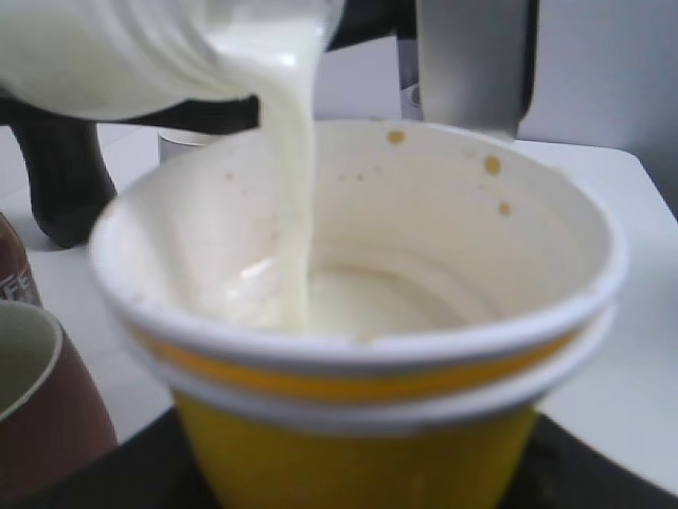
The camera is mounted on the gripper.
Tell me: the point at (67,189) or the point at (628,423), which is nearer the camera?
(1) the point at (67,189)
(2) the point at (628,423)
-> 2
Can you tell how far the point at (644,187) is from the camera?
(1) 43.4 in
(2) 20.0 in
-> 2
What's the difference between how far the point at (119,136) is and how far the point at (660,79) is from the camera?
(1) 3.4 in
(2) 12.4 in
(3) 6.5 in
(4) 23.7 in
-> 1
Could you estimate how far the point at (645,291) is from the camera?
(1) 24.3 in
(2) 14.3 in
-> 2
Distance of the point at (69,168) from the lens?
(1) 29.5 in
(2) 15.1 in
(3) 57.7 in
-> 2
